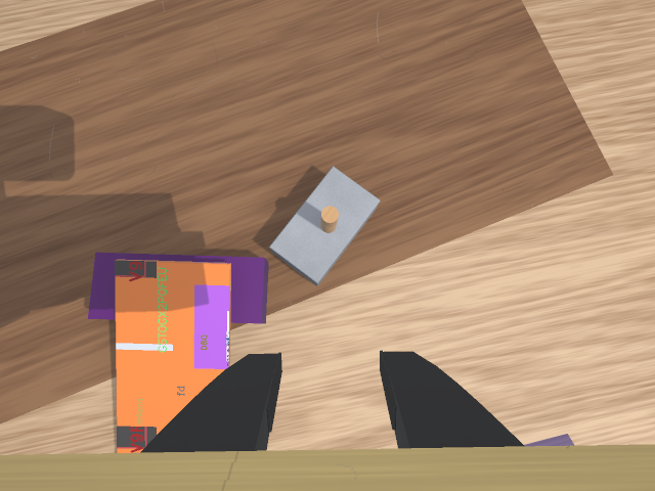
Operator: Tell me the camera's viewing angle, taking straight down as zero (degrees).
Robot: 10°.
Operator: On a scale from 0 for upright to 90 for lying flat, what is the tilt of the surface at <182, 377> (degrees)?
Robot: 75°.
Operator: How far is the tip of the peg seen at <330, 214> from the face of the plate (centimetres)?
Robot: 2.7 cm.
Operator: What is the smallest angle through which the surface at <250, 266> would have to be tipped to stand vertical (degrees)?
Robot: 90°.
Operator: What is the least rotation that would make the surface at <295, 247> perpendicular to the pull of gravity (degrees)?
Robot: 0°.
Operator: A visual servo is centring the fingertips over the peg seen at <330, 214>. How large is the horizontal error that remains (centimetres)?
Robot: 6.3 cm.
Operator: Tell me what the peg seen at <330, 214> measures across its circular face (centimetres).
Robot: 0.9 cm.
